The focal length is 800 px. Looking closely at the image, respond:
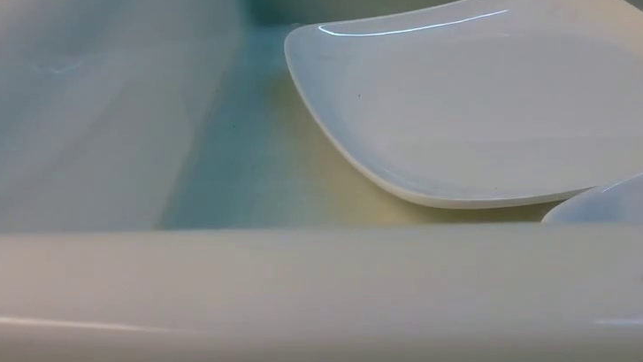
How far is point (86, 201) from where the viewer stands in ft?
1.09

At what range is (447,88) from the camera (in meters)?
0.47

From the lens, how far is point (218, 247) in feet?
0.47

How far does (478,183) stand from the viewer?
1.289ft

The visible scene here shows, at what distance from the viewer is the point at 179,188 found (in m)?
0.42

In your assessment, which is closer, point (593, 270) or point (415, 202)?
point (593, 270)

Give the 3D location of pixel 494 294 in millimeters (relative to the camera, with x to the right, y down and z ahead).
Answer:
(27, 18, 124)

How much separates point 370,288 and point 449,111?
33.2 cm

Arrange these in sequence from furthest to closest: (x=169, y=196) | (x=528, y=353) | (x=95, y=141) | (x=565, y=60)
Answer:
1. (x=565, y=60)
2. (x=169, y=196)
3. (x=95, y=141)
4. (x=528, y=353)

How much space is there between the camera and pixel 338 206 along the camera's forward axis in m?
0.40

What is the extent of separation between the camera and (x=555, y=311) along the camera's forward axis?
11.9cm

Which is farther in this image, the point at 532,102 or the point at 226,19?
the point at 226,19

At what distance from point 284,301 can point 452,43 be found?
0.41 m

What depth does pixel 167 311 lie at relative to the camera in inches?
5.18

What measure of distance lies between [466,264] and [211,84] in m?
0.40

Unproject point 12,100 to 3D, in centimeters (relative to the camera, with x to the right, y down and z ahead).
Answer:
(-10.6, -2.8, 28.9)

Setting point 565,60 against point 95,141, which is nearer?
point 95,141

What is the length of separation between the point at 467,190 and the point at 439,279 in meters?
0.26

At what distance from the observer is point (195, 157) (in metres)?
0.45

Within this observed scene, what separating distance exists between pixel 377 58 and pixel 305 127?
7.0cm

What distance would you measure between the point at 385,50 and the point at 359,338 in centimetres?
39.9

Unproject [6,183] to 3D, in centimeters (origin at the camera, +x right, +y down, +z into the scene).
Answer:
(-10.5, 0.1, 28.0)

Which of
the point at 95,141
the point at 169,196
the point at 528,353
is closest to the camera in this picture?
the point at 528,353
